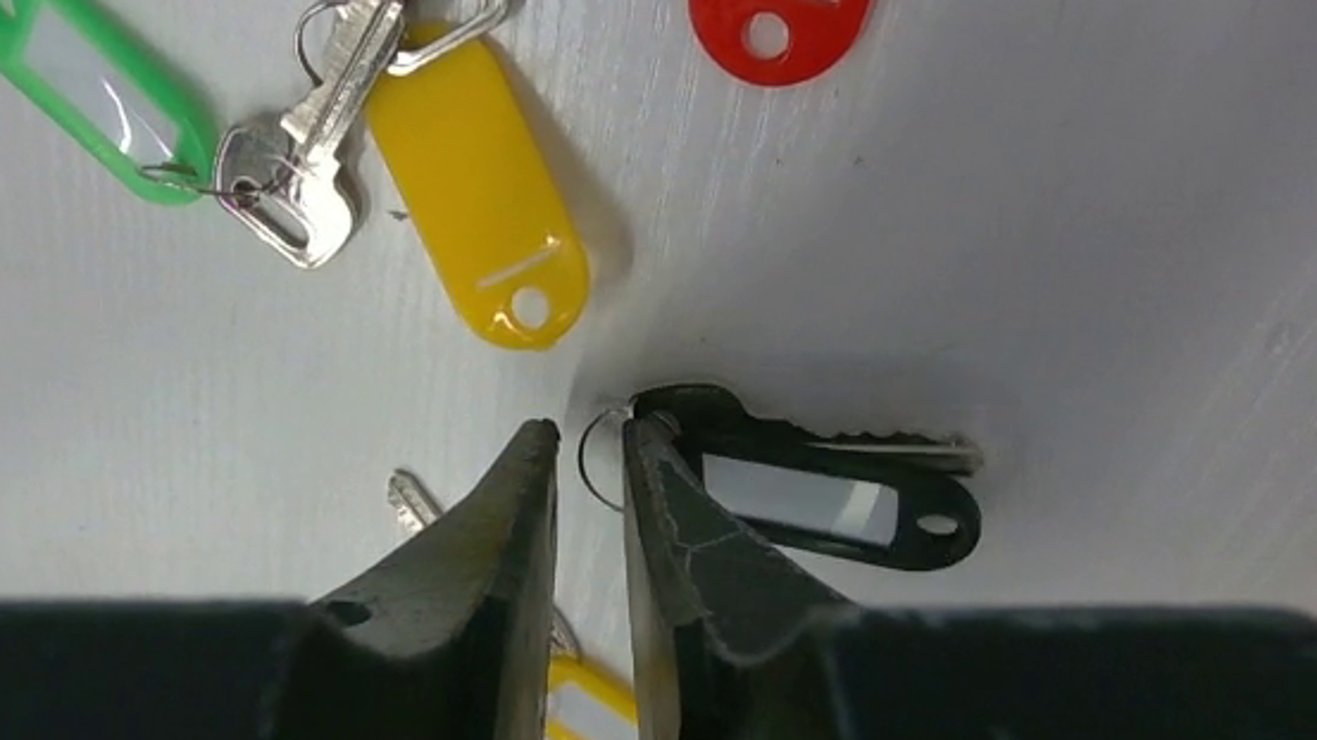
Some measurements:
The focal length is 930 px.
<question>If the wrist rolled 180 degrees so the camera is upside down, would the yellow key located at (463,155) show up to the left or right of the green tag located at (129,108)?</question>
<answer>left</answer>
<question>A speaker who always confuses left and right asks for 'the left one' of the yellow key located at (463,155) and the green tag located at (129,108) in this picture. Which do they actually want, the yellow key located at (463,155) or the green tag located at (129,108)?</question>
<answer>the yellow key</answer>
